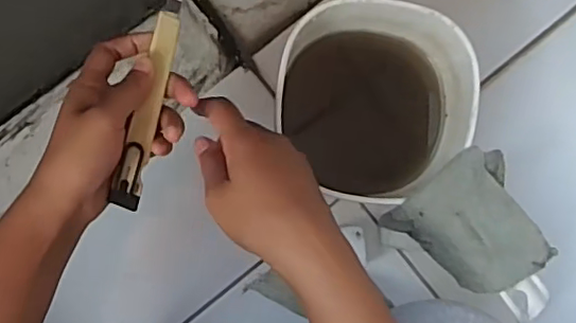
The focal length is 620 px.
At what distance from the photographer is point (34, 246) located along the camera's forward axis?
1.156ft

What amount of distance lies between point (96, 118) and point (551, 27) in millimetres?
429

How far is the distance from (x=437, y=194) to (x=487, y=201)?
3.7cm

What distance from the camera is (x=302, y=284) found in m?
0.350

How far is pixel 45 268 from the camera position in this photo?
359mm

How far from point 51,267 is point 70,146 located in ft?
0.249

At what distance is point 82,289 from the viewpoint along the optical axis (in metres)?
0.570

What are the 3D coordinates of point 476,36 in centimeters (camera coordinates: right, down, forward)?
(16.7, -11.2, 59.1)

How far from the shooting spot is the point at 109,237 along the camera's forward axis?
23.69 inches

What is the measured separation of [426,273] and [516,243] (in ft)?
0.423

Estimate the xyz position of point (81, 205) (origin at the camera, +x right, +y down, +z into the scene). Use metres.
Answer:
(-0.129, 0.028, 0.369)

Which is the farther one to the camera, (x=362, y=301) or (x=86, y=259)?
(x=86, y=259)

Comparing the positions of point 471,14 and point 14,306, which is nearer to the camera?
point 14,306

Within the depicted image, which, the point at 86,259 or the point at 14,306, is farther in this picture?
the point at 86,259

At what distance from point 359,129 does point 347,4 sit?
6.92 inches

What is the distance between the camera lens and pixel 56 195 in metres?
0.359

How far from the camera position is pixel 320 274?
0.348 meters

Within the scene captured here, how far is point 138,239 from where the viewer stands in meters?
0.602

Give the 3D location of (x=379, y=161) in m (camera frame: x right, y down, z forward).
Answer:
(0.083, 0.001, 0.600)

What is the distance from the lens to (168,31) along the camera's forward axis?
40.7 cm

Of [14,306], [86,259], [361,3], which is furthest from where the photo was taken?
[86,259]

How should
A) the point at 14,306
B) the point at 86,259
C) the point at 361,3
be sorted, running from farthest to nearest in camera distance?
the point at 86,259 → the point at 361,3 → the point at 14,306

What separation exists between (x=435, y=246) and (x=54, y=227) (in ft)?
0.893
